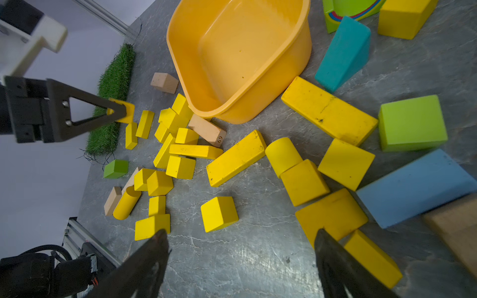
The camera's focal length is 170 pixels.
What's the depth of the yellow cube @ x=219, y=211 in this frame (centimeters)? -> 19.0 centimeters
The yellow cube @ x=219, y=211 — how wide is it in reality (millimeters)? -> 41 millimeters
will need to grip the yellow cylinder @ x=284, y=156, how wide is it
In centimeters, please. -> 2.8 centimeters
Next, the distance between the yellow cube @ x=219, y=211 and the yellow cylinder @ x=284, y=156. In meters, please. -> 0.094 meters
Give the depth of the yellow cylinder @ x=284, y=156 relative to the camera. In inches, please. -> 6.4 inches
